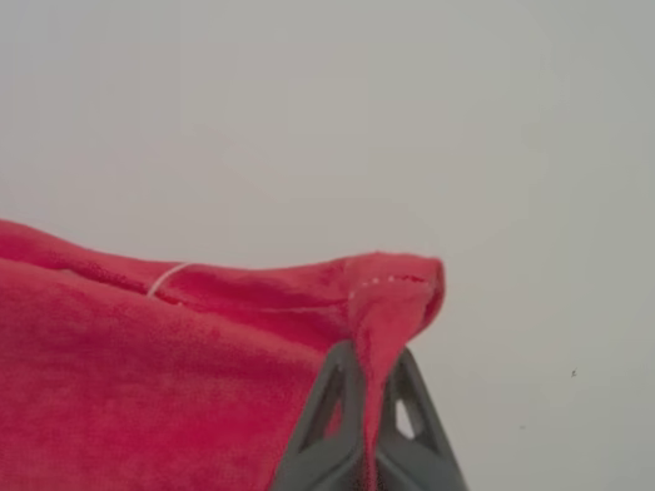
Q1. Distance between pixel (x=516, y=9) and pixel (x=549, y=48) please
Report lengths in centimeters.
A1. approximately 3.2 centimeters

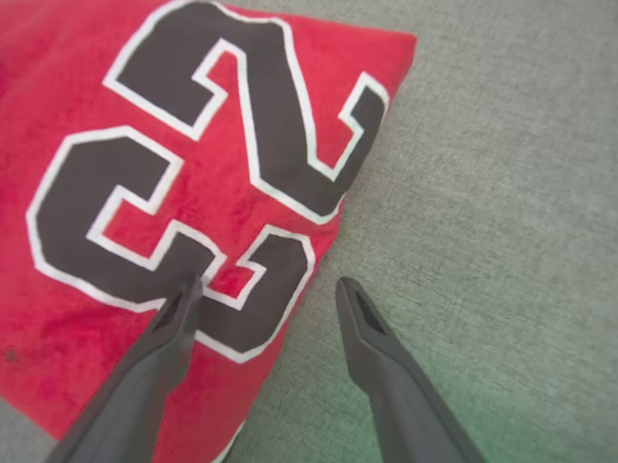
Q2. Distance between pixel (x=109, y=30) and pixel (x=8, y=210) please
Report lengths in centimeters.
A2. approximately 5.7 centimeters

